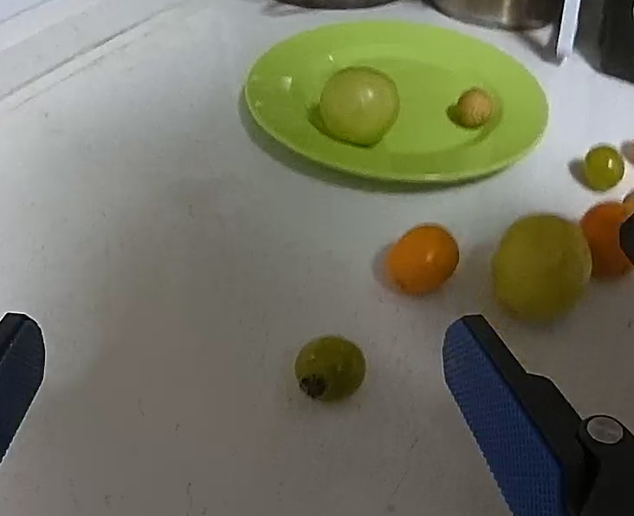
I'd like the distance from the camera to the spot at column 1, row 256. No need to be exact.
11 inches

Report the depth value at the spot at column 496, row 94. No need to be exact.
15 inches

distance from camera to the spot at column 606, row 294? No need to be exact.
10 inches

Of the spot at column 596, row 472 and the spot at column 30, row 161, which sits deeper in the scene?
The spot at column 30, row 161

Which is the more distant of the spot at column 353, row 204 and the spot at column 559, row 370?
The spot at column 353, row 204

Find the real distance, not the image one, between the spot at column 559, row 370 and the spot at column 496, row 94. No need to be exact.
9 inches

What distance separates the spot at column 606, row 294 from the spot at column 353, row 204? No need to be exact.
6 inches

